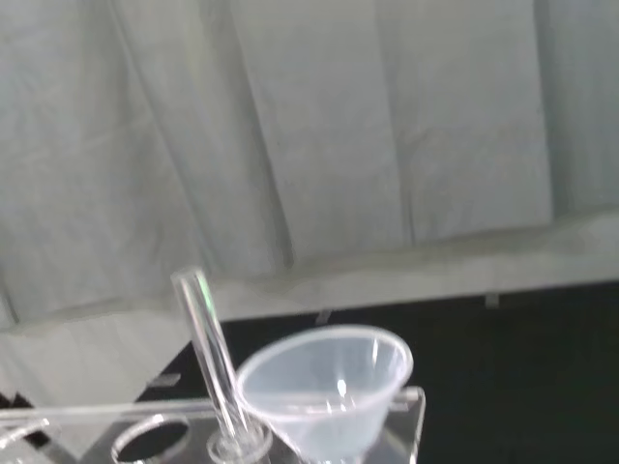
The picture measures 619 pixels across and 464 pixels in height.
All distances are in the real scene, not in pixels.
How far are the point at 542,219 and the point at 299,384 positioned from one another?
83.4 centimetres

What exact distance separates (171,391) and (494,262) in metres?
0.685

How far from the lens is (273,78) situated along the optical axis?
1.058m

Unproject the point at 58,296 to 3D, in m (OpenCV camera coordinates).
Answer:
(-0.569, 0.142, 1.338)

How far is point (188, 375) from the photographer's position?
82.2cm

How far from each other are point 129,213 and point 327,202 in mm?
422

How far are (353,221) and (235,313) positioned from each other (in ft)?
1.243

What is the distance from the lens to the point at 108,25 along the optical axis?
111.0cm

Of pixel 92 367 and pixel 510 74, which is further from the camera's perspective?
pixel 92 367

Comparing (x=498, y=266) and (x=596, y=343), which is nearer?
(x=596, y=343)

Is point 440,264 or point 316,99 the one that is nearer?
point 316,99

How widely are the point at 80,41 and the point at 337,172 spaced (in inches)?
21.52

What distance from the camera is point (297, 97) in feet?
3.474

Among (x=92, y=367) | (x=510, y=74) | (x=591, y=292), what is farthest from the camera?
(x=92, y=367)

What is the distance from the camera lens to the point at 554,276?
1.167 m

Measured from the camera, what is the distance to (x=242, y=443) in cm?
32.4

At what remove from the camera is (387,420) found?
1.059 feet

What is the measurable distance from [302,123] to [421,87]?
21.9cm

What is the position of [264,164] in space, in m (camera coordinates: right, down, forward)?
(-0.090, -0.129, 1.115)

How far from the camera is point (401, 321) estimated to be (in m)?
0.817

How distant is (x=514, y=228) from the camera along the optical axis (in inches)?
42.33

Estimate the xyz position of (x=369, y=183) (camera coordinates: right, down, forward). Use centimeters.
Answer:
(10.6, -9.2, 108.4)

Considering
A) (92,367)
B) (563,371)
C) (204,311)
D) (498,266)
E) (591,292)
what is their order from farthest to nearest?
(92,367) → (498,266) → (591,292) → (563,371) → (204,311)
